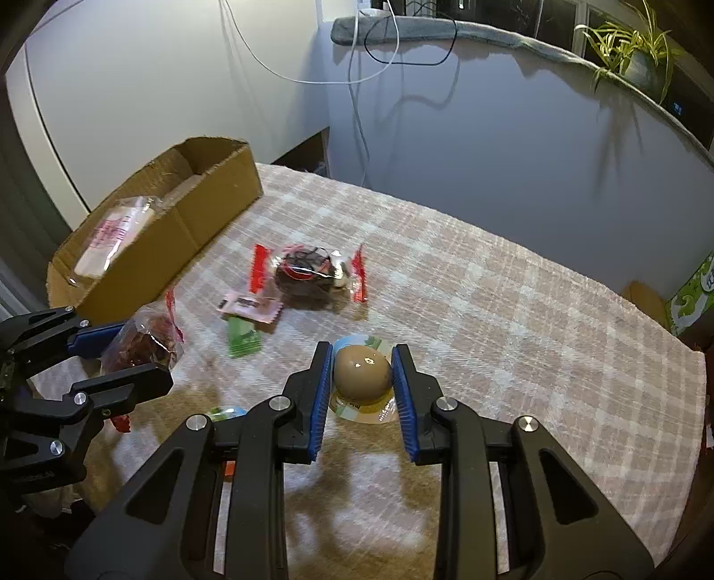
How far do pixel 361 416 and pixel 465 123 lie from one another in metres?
0.615

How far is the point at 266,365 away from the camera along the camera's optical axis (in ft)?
0.558

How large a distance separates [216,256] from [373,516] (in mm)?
241

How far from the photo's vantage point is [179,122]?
1.104ft

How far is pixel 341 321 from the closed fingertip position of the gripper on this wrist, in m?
0.060

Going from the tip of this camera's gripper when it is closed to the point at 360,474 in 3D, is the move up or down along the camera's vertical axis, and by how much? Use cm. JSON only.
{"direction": "down", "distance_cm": 7.2}

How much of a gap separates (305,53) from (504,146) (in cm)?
51.1

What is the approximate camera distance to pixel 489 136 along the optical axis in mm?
494

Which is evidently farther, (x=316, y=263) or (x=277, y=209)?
(x=277, y=209)

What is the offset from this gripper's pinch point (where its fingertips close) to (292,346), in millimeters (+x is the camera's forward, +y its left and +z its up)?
(48, 46, -7)

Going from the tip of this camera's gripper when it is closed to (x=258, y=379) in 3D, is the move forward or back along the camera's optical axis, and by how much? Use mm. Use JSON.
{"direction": "forward", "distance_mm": 35}

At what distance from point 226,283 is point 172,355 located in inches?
4.67

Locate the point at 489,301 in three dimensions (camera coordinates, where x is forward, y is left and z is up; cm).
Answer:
(18.9, -9.7, -1.5)

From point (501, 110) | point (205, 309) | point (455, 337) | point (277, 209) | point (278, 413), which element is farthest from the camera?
point (501, 110)

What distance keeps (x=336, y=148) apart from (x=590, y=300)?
75.8cm

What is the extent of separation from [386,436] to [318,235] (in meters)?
0.170

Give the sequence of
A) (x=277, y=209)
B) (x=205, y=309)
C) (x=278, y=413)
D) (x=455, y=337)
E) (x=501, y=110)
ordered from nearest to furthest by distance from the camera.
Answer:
(x=278, y=413) → (x=455, y=337) → (x=205, y=309) → (x=277, y=209) → (x=501, y=110)

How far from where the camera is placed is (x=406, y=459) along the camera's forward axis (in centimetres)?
13.1

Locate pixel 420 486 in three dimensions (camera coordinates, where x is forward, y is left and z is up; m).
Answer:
(0.120, -0.034, -0.114)

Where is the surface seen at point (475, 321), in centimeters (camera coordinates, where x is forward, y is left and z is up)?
(18.0, -8.2, -2.8)

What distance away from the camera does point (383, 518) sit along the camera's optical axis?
0.359 ft

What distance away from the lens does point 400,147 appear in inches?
25.44

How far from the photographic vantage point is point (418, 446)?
2.61 inches

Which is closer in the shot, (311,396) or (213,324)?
(311,396)

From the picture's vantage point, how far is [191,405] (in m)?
0.150

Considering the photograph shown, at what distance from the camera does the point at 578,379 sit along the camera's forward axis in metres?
0.143

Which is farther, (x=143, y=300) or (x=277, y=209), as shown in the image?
(x=277, y=209)
